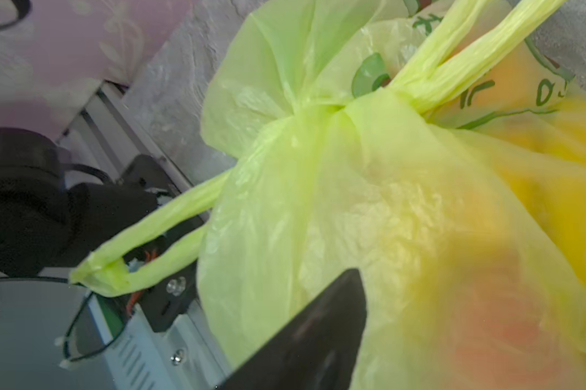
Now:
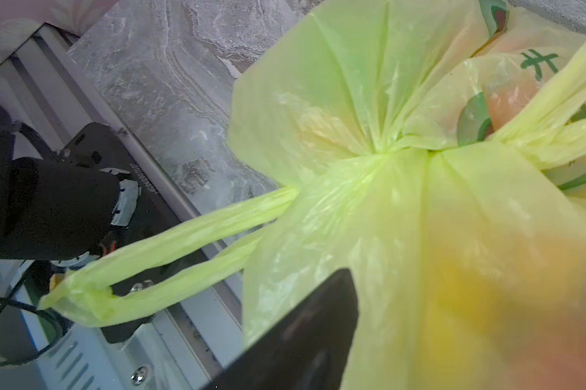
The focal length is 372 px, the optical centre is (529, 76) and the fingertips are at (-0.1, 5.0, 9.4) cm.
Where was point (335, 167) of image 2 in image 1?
[262, 131]
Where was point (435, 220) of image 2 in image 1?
[326, 160]
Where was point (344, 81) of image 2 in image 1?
[275, 63]
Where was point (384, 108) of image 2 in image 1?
[302, 78]
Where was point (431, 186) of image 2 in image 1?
[328, 133]
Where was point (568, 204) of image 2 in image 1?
[430, 132]
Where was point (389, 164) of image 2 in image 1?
[295, 121]
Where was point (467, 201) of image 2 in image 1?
[353, 142]
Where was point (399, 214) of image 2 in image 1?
[295, 155]
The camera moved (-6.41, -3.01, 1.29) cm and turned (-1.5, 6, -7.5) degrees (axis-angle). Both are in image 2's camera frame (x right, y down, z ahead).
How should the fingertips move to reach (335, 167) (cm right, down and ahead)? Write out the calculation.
Match in image 1: (262, 131)
Lens distortion: small
Without the rotation = (262, 131) rotated by (1.5, -6, 7.5) degrees = (194, 85)
Disparity in x = 194 - 335 = -141 px
Pixels from centre = 194 - 529 = -335 px
Depth = (focal length * move right - pixels from centre * move ahead) / disparity = (372 * (-6.41) - (-335) * 1.29) / (-141) = (-2384.52 - (-432.15)) / (-141) = -1952.37 / (-141) = 13.8 cm
Right of the camera ~ -7.2 cm
Down from the camera ~ 3.2 cm
From the fingertips = (right, down, depth) - fingertips = (-7.2, 3.2, 13.8) - (-0.1, 5.0, 9.4) = (-7.1, -1.8, 4.4) cm
Would the fingertips close on that exact spot? no
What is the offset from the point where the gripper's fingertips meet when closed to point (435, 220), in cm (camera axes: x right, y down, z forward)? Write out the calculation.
Match in image 1: (326, 160)
Lens distortion: small
Without the rotation = (326, 160) rotated by (1.5, -6, 7.5) degrees = (264, 124)
Disparity in x = 264 - 435 = -171 px
Pixels from centre = 264 - 529 = -265 px
Depth = (focal length * move right - pixels from centre * move ahead) / disparity = (372 * (-6.41) - (-265) * 1.29) / (-171) = (-2384.52 - (-341.85)) / (-171) = -2042.67 / (-171) = 11.9 cm
Right of the camera ~ -3.0 cm
Down from the camera ~ 4.3 cm
From the fingertips = (right, down, depth) - fingertips = (-3.0, 4.3, 11.9) - (-0.1, 5.0, 9.4) = (-2.9, -0.7, 2.5) cm
Would the fingertips close on that exact spot? no
